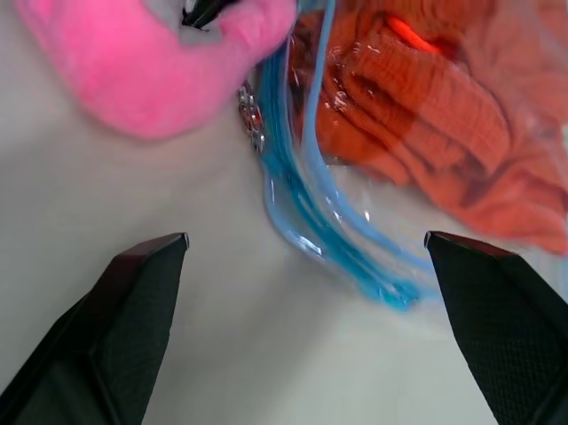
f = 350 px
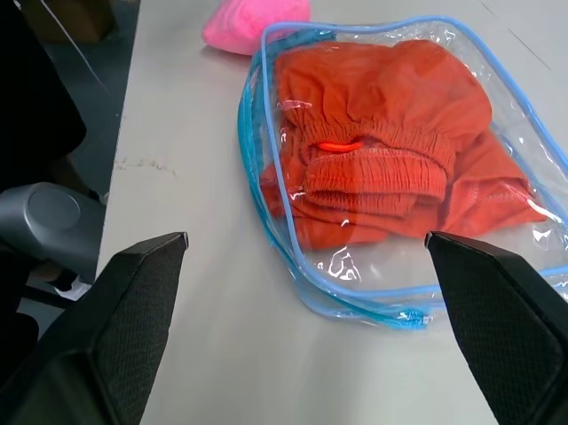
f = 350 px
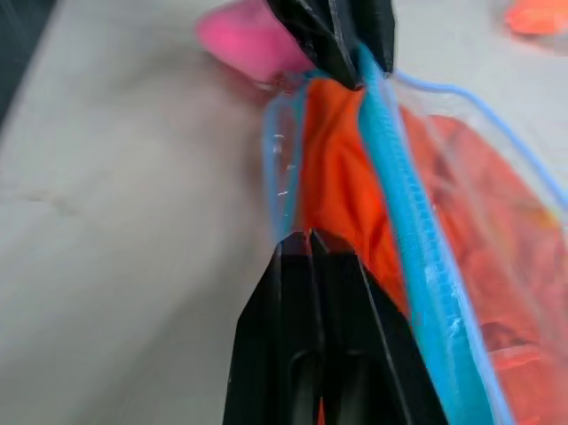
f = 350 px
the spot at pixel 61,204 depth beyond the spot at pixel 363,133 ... 6.1 centimeters
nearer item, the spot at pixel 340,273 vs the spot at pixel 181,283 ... The spot at pixel 340,273
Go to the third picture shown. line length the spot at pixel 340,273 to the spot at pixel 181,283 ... 10.2 centimeters
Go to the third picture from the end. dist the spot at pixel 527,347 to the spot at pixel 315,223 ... 9.3 centimeters
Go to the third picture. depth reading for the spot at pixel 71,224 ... 15.9 centimeters
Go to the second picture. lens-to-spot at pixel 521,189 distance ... 22.7 centimeters
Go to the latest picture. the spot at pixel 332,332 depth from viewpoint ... 6.1 centimeters
